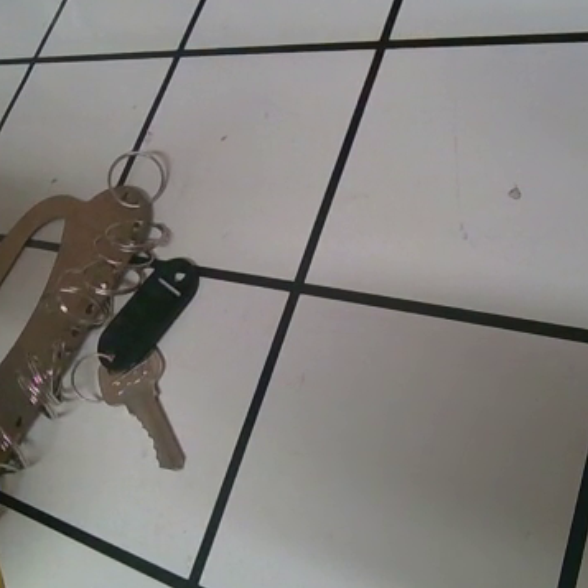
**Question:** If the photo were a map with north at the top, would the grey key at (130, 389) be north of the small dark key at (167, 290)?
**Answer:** no

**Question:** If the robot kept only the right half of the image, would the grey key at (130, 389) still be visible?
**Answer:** no

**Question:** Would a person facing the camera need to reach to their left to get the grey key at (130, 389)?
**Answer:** no

